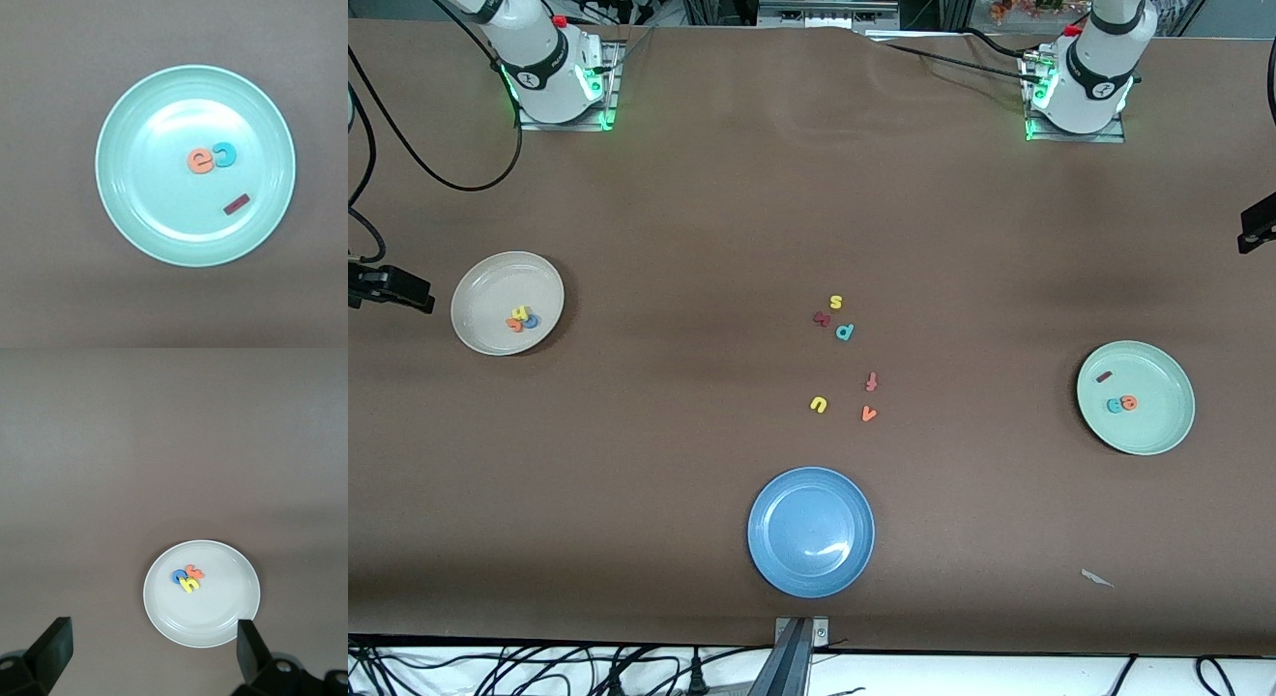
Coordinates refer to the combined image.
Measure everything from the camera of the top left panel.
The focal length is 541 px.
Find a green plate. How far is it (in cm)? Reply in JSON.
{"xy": [150, 205], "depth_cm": 55.9}
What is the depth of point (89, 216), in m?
0.567
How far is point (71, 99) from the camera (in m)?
0.545
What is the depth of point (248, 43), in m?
0.534
